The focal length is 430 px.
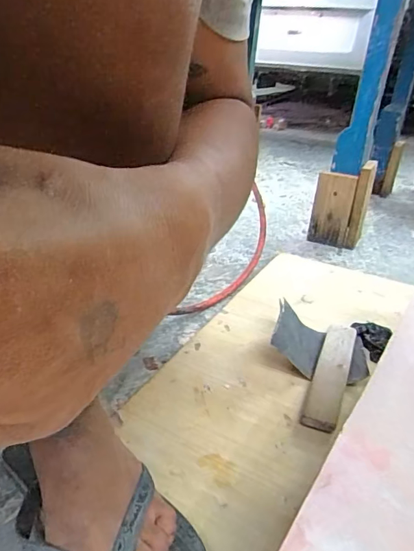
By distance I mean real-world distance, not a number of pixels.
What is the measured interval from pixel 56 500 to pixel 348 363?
0.386 metres

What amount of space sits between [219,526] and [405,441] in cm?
18.2

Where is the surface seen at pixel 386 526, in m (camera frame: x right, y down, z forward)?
(0.103, 0.145, 0.247)

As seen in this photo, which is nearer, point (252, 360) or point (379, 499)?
point (379, 499)

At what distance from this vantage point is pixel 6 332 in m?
0.108

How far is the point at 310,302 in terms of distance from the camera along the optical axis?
723mm

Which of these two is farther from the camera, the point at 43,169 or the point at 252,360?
the point at 252,360

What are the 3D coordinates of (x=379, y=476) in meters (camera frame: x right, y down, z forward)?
(0.110, 0.130, 0.278)

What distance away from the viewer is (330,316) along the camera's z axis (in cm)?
67.3

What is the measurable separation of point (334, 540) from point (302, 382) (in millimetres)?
311

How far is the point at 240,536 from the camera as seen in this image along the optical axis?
1.208 ft

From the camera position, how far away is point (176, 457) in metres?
0.437

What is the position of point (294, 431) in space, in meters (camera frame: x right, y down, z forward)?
(0.096, 0.174, 0.478)

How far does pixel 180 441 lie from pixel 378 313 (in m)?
0.395

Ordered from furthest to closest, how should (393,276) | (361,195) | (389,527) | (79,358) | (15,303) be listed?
(361,195), (393,276), (389,527), (79,358), (15,303)

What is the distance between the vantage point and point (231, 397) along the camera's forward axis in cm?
51.9

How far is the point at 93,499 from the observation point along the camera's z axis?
32.4cm

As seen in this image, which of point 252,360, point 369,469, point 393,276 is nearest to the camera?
point 369,469

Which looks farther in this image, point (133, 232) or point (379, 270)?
point (379, 270)

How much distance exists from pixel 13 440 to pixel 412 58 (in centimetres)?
144.7

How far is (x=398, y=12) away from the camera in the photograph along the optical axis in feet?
2.783

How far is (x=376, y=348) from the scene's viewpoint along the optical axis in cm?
60.4

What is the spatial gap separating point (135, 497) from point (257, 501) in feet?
0.399
